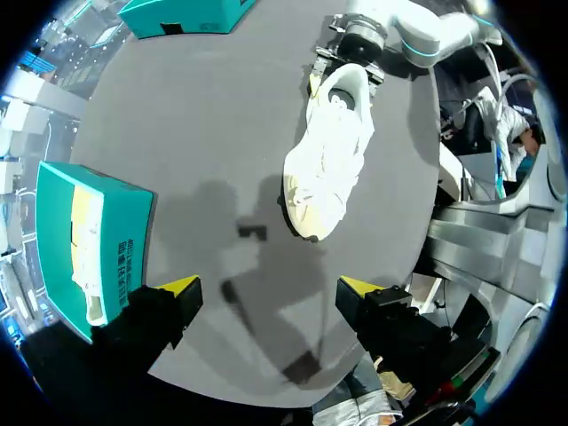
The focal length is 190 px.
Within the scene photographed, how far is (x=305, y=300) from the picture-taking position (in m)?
0.351

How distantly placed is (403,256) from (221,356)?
0.507 m

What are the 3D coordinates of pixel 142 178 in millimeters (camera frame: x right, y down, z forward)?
(-264, -65, 293)

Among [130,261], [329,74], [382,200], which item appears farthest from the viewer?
[382,200]

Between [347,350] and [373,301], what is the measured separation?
0.482 meters

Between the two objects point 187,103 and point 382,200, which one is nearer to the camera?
point 187,103

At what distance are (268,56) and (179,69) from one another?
19.3 centimetres

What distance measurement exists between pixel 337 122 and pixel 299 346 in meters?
0.469

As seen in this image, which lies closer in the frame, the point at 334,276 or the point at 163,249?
the point at 163,249

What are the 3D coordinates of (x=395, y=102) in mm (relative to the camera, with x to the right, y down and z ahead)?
(283, -264, 328)

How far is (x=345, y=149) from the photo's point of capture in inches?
9.41

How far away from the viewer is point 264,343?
0.355 m

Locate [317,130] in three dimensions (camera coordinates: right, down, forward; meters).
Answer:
(0.056, -0.117, 0.245)

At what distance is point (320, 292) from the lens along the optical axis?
352 mm

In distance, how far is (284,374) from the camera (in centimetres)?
37.4

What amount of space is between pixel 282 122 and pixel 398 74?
1.243ft

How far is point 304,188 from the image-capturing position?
0.263 m

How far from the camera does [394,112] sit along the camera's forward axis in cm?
33.1

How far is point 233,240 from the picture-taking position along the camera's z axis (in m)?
0.324

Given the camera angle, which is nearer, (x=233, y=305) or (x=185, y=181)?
(x=185, y=181)

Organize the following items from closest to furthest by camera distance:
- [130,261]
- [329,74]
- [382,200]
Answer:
[130,261] → [329,74] → [382,200]

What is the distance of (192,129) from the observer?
296 mm

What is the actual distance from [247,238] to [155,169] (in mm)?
219
